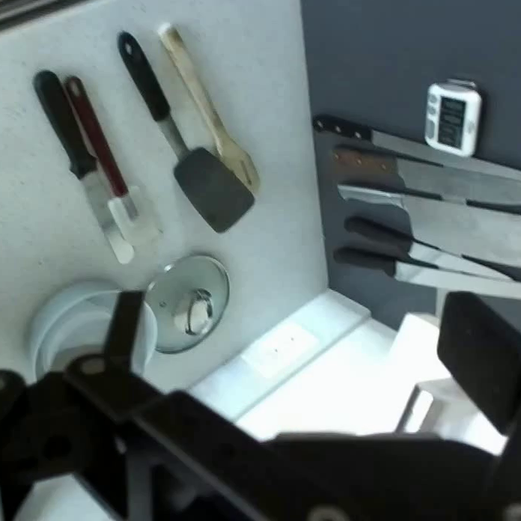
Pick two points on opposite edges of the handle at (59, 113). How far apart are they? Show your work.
True size ≈ 12.8 cm
Edges: (40, 71), (86, 174)
Size in the image = √((86 - 40)² + (174 - 71)²) = 113 px
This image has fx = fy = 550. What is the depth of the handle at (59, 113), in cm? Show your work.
Depth = focal length · true size / size in the image = 550 · 12.8 / 113 = 62.3 cm
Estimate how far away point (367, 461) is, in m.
0.092
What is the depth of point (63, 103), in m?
0.618
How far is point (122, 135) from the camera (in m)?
0.704
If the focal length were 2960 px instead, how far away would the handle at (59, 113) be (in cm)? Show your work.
Depth = focal length · true size / size in the image = 2960 · 12.8 / 113 = 335.3 cm
